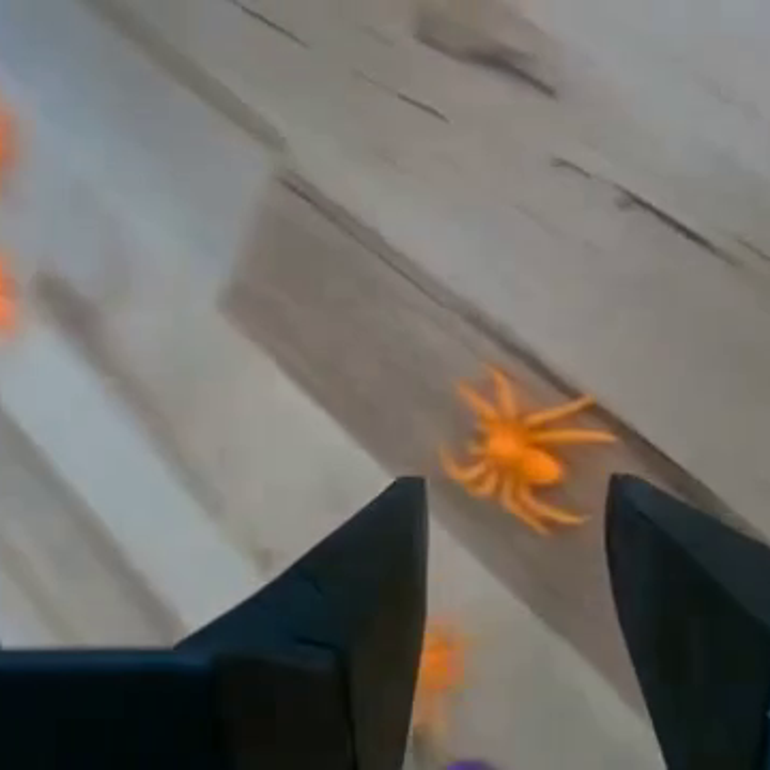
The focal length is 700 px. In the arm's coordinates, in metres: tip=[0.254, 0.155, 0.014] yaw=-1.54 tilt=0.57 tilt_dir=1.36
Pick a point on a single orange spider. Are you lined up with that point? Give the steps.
Single orange spider: pixel (516, 454)
Where the gripper would land: (582, 463)
Offset right in the picture: about -0.012 m
Offset up in the picture: about 0.000 m
Picture right, in the arm's axes = (cos(yaw), sin(yaw)) = (cos(-1.54), sin(-1.54)) = (0.031, -1.000)
Picture up, in the arm's axes = (-sin(yaw), cos(yaw)) = (1.000, 0.031)
Move = offset right * picture right + offset up * picture up = -0.012 * (0.031, -1.000) + 0.000 * (1.000, 0.031) = (0.000, 0.012) m
Target = tip + move = (0.254, 0.155) + (0.000, 0.012) = (0.254, 0.167) m
Length of the move = sqrt(0.000^2 + 0.012^2) = 0.012 m
Lined up (within 0.02 m)? 0.012 < 0.02, so yes
